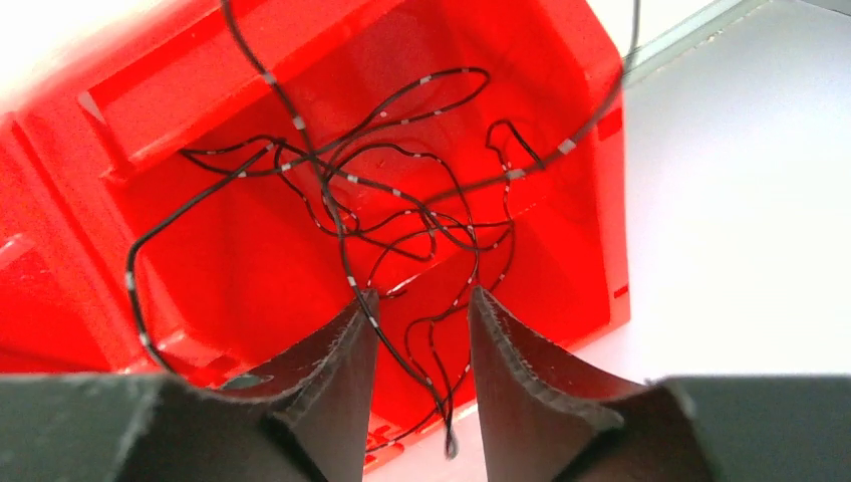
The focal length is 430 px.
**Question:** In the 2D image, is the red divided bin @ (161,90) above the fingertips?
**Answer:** Yes.

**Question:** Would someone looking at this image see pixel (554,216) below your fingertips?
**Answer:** No.

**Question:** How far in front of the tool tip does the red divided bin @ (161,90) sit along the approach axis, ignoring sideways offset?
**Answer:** 0.7 cm.

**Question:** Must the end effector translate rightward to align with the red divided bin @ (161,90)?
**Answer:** No.

